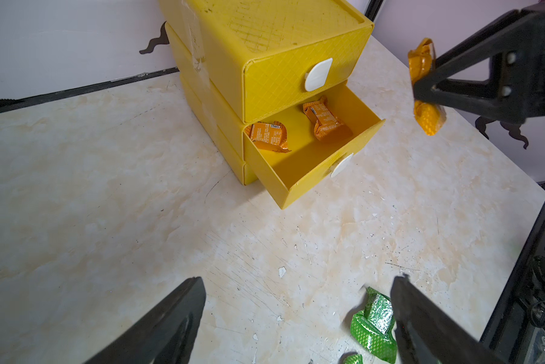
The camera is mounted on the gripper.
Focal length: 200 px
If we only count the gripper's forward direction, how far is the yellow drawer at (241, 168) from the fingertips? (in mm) approx. 210 millimetres
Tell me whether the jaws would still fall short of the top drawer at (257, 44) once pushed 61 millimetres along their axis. yes
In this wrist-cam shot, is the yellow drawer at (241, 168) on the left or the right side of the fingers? left
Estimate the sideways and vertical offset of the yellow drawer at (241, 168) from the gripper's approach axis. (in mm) 76 millimetres left, 41 millimetres down
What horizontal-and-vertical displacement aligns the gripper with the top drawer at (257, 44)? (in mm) 31 millimetres left, 102 millimetres up
